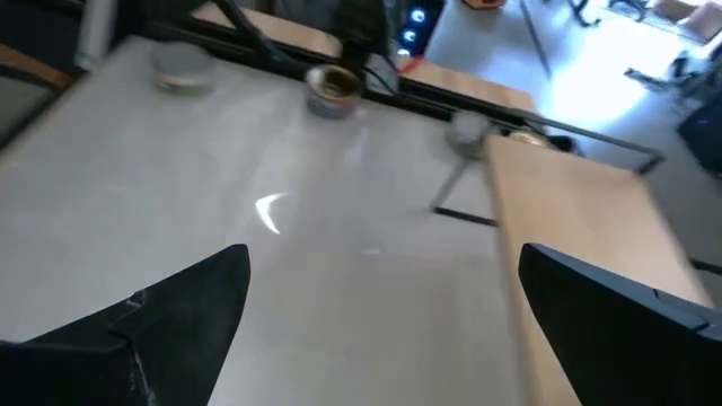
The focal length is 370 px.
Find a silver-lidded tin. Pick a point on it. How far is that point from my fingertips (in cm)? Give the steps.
Where the fingertips would meet: at (397, 266), depth ~ 10.9 cm
Silver-lidded tin: at (334, 88), depth ~ 58.8 cm
Forward = object depth - fingertip depth = 58.8 - 10.9 = 47.9 cm
Right of the fingertips ~ -5.4 cm
Down from the fingertips ~ -20.3 cm
Total distance = sqrt(forward**2 + right**2 + down**2) = sqrt(47.9**2 + (-5.4)**2 + (-20.3)**2) = 52.3 cm
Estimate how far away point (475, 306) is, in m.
0.440
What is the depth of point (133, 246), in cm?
38.2
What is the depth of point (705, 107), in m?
2.591
